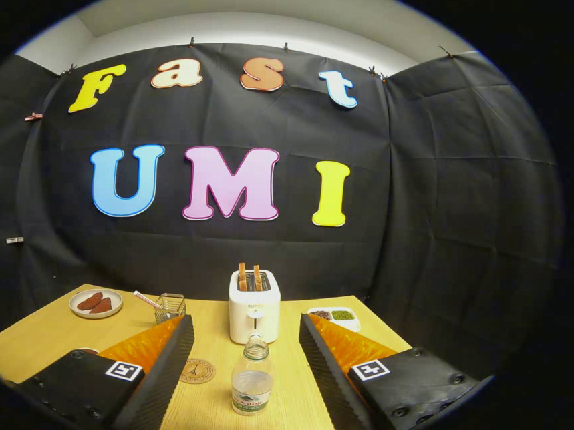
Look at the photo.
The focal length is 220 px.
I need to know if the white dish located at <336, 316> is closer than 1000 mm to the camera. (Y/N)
Y.

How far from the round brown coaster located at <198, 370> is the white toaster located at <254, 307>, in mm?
213 mm.

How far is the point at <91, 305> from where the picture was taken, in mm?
428 mm.

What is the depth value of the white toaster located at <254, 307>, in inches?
17.4 in.

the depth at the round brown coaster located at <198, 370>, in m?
0.314 m.

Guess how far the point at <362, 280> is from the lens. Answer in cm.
93.1 cm.

